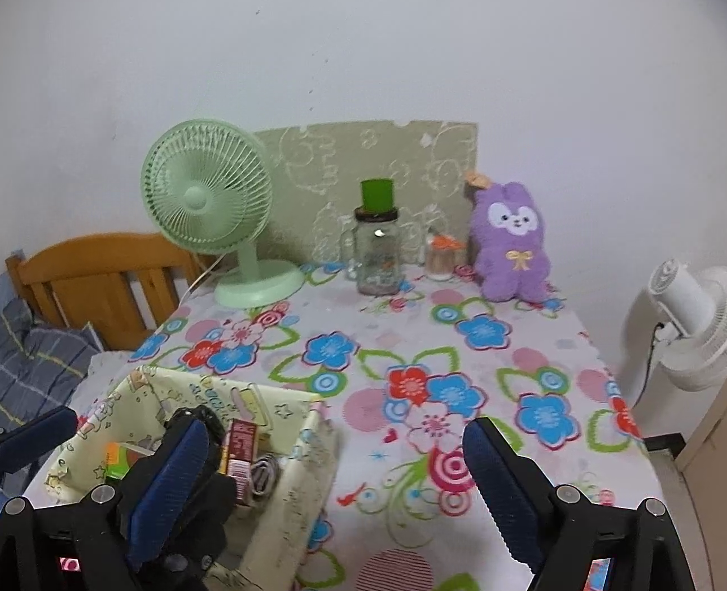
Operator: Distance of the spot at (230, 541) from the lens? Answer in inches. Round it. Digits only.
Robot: 8
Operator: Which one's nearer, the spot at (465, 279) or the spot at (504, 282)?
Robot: spot at (504, 282)
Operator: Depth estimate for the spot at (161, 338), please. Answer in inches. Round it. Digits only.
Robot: 20
